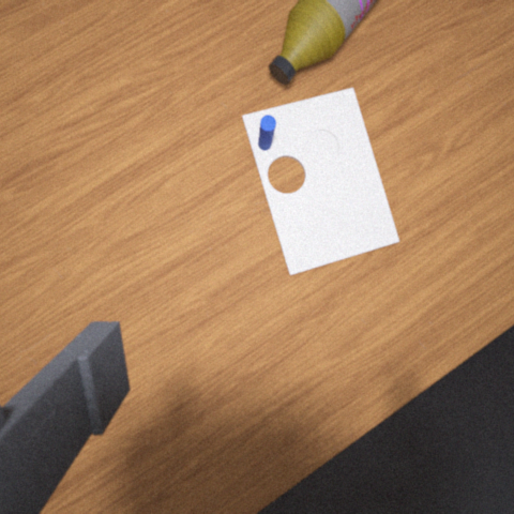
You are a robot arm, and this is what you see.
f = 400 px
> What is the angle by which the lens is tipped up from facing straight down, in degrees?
3
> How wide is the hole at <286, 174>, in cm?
4.7
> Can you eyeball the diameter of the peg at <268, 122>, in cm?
1.7
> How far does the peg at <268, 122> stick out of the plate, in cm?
6.9
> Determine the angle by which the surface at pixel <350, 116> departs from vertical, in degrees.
90
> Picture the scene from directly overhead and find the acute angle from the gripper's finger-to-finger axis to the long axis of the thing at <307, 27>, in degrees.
52
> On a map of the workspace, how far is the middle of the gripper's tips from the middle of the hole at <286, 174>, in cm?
14.0
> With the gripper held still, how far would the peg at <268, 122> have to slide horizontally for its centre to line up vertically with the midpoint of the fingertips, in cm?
17.4
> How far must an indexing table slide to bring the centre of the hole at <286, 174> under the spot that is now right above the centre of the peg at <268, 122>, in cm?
4.5
